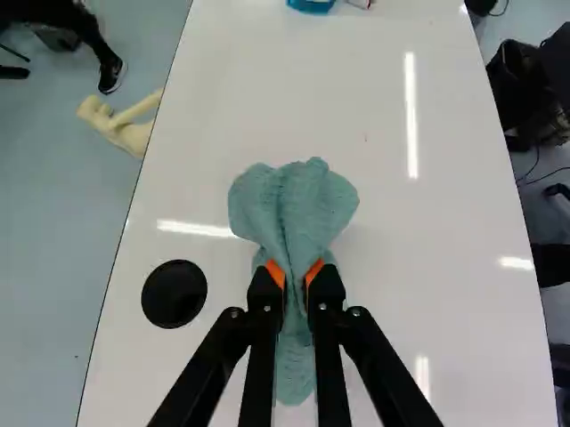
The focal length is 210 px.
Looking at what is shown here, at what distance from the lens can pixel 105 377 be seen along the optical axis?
0.850 ft

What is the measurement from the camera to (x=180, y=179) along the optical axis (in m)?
0.337

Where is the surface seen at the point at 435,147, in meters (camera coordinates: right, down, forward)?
(0.235, -0.124, 0.350)

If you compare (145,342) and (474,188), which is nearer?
(145,342)

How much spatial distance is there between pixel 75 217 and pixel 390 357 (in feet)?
5.225

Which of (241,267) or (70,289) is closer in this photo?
(241,267)

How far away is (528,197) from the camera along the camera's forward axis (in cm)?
113.9

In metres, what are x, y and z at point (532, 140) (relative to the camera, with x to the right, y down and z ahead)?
(1.380, -0.473, 1.181)

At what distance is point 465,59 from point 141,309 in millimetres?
706

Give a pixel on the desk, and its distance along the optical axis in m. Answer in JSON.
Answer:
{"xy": [463, 302], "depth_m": 0.280}

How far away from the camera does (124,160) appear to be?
47.46 inches

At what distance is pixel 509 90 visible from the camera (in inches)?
37.54

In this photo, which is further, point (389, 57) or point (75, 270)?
point (75, 270)

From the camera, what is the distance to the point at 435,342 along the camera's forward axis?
26.4 centimetres

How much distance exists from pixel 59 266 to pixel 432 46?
5.592ft

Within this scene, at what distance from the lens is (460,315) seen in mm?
274

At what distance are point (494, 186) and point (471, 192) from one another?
0.137ft

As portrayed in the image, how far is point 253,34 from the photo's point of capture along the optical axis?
0.423 metres
